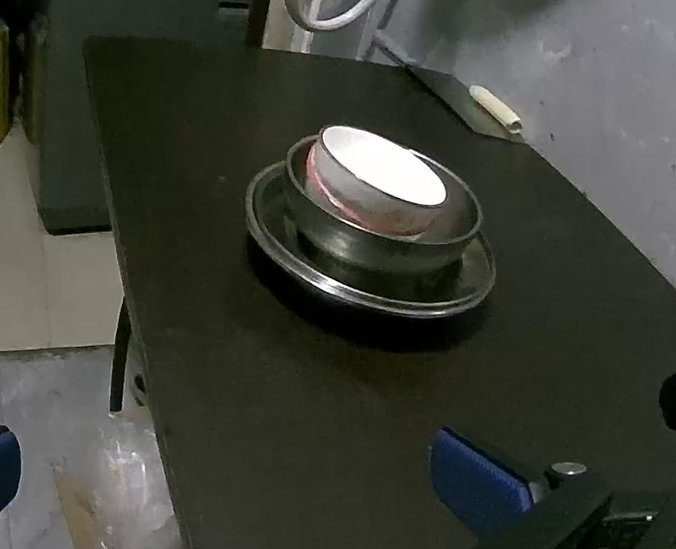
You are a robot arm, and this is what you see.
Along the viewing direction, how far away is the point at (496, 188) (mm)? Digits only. 598
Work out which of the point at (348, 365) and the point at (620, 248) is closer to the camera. point at (348, 365)
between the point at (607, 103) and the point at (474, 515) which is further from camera point at (607, 103)
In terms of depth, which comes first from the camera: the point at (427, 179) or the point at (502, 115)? point at (427, 179)
